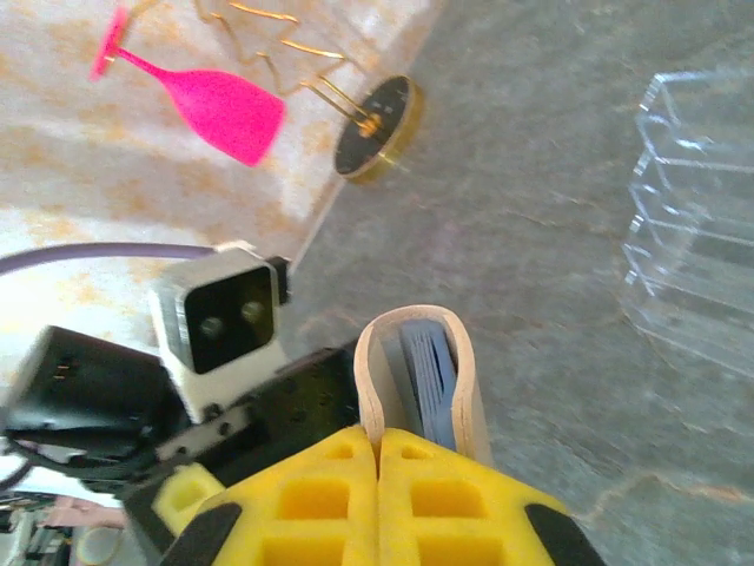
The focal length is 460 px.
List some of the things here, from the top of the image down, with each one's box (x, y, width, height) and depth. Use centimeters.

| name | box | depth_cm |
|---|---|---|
| gold metal stand | [124, 0, 299, 183] | 58.7 |
| pink wine glass | [90, 7, 195, 159] | 47.7 |

